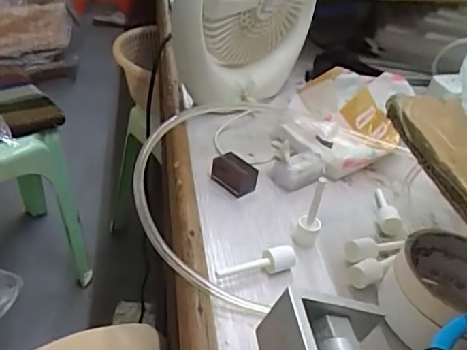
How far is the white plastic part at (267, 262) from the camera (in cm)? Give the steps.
Endpoints: (215, 274), (295, 254)
Physical size ≈ 6.3 cm
Apparent size = sqrt((295 - 215)^2 + (274 - 254)^2) = 82 px
Focal length ≈ 500 px
Distance = focal length * physical size / apparent size = 500 * 6.3 / 82 = 38.4 cm
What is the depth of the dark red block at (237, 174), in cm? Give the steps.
Endpoints: (213, 158), (255, 189)
Physical size ≈ 4.9 cm
Apparent size = sqrt((255 - 213)^2 + (189 - 158)^2) = 52 px
Distance = focal length * physical size / apparent size = 500 * 4.9 / 52 = 47.1 cm
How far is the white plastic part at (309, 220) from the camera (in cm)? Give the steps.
Endpoints: (327, 180), (298, 246)
Physical size ≈ 5.7 cm
Apparent size = sqrt((327 - 298)^2 + (246 - 180)^2) = 72 px
Distance = focal length * physical size / apparent size = 500 * 5.7 / 72 = 39.6 cm
